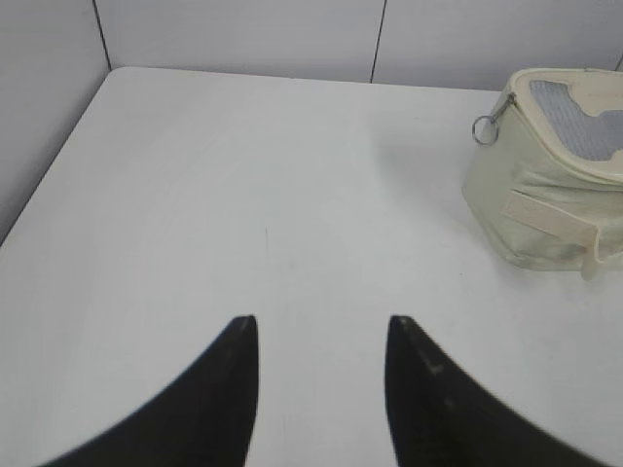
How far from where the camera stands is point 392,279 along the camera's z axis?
43.2 centimetres

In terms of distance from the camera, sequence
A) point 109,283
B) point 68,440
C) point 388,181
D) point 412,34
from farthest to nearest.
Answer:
point 412,34 → point 388,181 → point 109,283 → point 68,440

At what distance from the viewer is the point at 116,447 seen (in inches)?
2.60

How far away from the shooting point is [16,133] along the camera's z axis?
1.594 feet

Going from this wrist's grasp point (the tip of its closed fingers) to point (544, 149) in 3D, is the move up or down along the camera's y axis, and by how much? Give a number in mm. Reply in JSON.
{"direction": "up", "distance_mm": 84}

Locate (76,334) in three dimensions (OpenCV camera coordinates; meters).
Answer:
(-0.185, 0.092, 0.379)

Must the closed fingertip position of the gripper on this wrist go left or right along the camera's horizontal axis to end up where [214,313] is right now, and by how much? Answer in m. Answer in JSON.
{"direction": "left", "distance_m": 0.083}

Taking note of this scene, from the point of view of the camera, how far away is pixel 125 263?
0.432 m

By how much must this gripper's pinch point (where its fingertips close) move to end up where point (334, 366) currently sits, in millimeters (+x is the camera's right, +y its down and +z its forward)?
(15, 82, 248)

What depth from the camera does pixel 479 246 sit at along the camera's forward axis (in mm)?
467

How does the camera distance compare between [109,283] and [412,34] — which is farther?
[412,34]

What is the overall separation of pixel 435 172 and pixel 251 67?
32.2cm

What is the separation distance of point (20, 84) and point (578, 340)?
1.875ft

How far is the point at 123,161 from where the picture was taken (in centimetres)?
54.0

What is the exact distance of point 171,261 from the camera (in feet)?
1.433

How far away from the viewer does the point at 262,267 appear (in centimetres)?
43.6

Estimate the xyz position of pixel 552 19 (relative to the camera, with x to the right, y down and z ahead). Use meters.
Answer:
(0.346, -0.284, 0.694)

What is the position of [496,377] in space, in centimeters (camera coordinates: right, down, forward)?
(14.1, 12.2, 36.8)

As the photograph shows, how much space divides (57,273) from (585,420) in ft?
1.428

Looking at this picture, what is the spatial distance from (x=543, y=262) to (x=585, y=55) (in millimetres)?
457

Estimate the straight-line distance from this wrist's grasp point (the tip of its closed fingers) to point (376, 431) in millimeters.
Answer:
247

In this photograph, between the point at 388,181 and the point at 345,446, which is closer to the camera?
the point at 345,446

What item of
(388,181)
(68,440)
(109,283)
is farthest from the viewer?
(388,181)

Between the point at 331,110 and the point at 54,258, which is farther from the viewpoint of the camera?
the point at 331,110

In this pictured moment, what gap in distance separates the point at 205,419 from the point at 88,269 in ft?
1.297

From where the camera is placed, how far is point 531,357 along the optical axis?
15.07 inches

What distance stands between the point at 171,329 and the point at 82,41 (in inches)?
16.69
